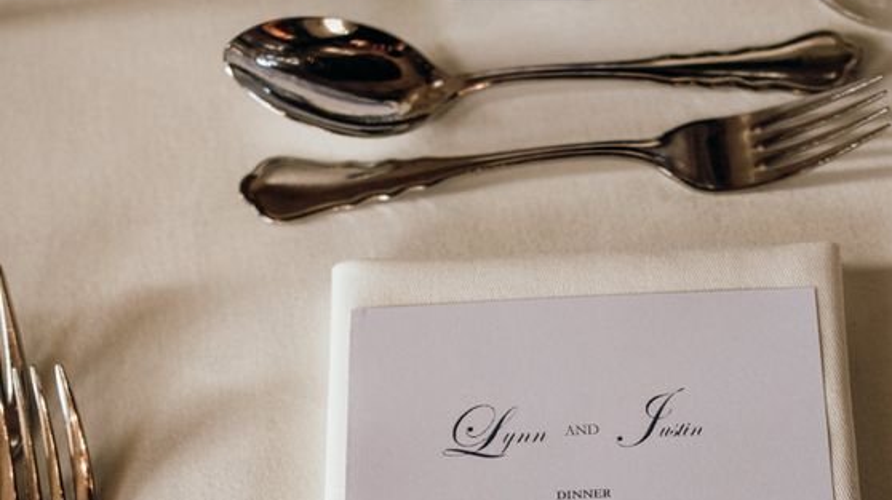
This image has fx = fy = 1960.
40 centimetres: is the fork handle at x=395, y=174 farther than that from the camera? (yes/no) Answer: yes
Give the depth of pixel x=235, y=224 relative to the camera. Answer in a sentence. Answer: It's about 54.5 centimetres away.
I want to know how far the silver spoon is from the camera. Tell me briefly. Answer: Somewhere near 55.3 centimetres.
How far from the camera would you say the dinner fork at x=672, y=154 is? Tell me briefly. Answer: 54.6 centimetres, roughly.
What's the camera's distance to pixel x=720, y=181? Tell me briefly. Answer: Looks like 54.2 centimetres.
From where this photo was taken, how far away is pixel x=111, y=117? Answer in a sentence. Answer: It's about 56.1 centimetres away.
